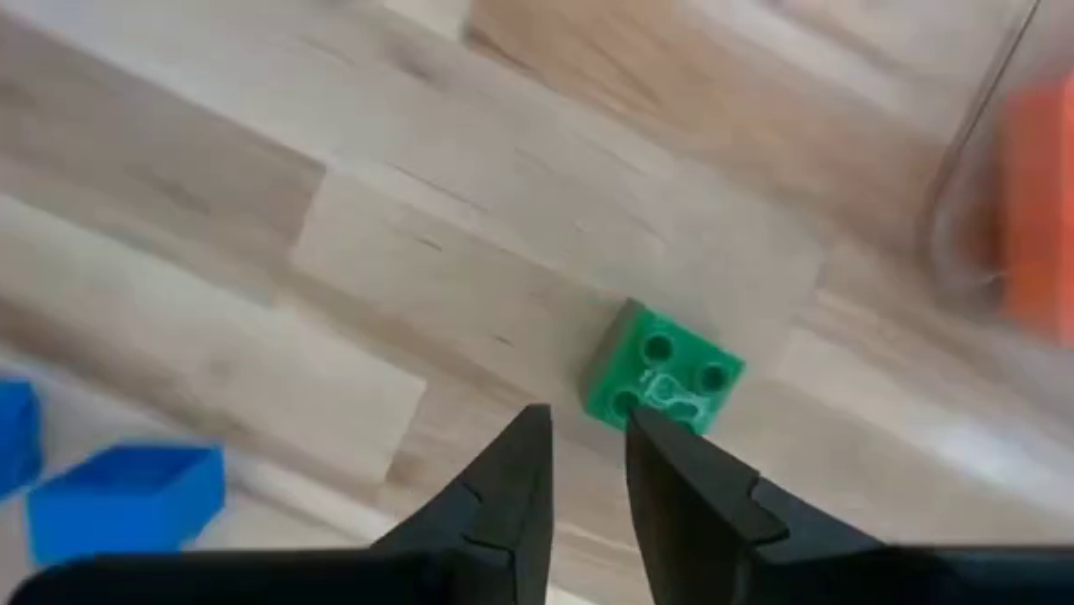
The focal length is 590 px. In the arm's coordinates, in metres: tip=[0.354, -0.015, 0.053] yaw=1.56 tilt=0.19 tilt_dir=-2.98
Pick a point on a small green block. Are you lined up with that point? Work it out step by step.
Small green block: at (663, 370)
Going straight down, the gripper lands at: (583, 350)
Offset right in the picture ≈ 0.020 m
Offset up in the picture ≈ -0.001 m
Picture right, in the arm's axes = (cos(yaw), sin(yaw)) = (cos(1.56), sin(1.56)) = (0.011, 1.000)
Picture up, in the arm's axes = (-sin(yaw), cos(yaw)) = (-1.000, 0.011)
Move = offset right × picture right + offset up × picture up = 0.020 × (0.011, 1.000) + (-0.001) × (-1.000, 0.011) = (0.001, 0.020) m
New position = tip + move = (0.354, -0.015) + (0.001, 0.020) = (0.355, 0.005) m
Distance to move = √(0.001² + 0.020²) = 0.02002 m
Lined up (within 0.02 m)? 0.02002 ≥ 0.02, so no
